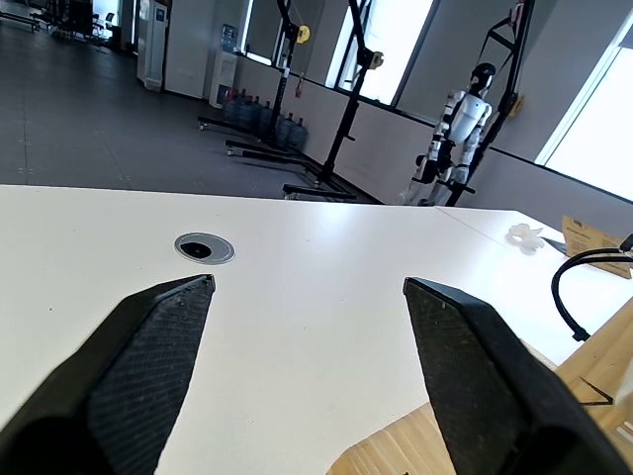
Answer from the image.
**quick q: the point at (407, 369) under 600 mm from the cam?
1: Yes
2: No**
1

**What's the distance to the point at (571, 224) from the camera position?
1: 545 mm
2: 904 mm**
2

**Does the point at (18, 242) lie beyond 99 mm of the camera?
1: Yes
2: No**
1

